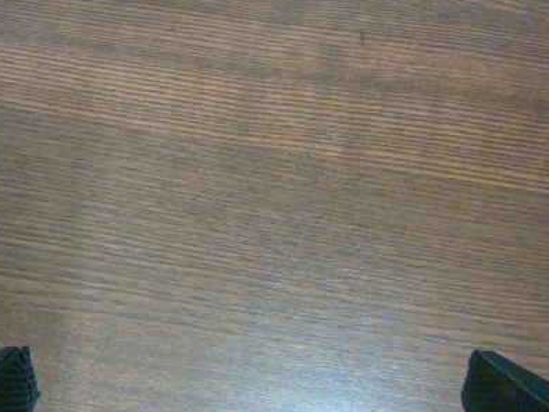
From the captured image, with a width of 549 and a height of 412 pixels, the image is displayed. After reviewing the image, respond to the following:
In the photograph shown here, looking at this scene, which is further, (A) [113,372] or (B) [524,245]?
(B) [524,245]

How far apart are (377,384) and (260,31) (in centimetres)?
20.6

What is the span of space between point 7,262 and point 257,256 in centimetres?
13.6

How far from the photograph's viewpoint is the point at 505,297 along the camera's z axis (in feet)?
0.862

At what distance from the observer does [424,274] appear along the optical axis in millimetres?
258

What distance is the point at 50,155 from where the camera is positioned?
23.6cm

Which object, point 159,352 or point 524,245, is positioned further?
point 524,245

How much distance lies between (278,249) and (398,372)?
0.096 metres

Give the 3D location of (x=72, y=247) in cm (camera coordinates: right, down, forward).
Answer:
(-10.9, 2.2, 23.7)

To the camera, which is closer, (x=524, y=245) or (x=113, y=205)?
(x=113, y=205)

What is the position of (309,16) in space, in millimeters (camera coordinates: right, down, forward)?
(19, -105, 251)

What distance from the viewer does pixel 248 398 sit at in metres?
0.248

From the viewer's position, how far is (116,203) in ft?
0.787

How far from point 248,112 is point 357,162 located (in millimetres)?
67

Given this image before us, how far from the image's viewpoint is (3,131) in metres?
0.234

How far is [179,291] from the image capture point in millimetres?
244

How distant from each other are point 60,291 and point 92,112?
9.9 cm

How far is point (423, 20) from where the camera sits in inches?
10.14

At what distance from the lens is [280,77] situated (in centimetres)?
24.9

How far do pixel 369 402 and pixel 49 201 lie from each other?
0.684 feet

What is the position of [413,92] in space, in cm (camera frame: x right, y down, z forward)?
(7.7, -6.3, 25.7)
